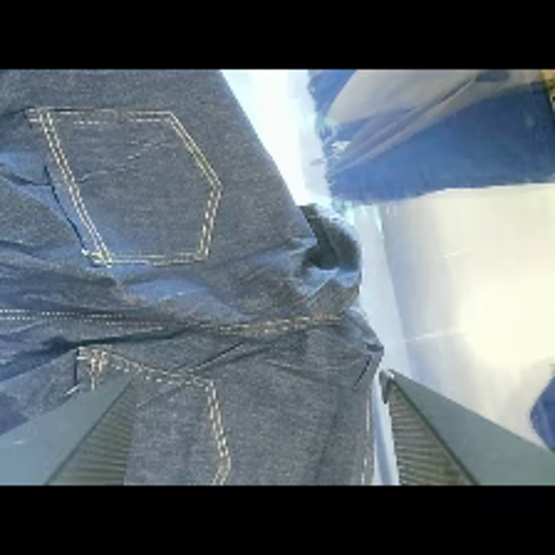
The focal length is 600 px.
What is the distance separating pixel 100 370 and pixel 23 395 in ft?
0.17

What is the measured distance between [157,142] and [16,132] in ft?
0.34

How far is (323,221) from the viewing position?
0.52 m

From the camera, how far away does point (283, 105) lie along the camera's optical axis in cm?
56.7

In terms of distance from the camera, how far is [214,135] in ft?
1.59

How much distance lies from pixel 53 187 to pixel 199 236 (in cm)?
11.4

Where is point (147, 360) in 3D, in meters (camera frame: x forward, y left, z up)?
(0.419, 0.078, -0.052)

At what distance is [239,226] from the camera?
48.2 centimetres

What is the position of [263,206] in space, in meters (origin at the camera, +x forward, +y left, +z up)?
(0.495, -0.004, 0.067)

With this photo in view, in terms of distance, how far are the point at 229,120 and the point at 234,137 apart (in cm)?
1.5

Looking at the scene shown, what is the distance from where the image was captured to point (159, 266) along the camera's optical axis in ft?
1.43

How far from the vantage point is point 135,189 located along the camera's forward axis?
0.44 meters

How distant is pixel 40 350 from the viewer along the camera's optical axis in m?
0.38

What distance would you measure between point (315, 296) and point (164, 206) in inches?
5.46

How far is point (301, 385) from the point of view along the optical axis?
1.555ft

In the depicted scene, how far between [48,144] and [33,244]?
74mm

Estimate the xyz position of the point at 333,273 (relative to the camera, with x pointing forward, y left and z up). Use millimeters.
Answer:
(493, -62, 11)

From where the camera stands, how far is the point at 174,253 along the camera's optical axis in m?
0.45
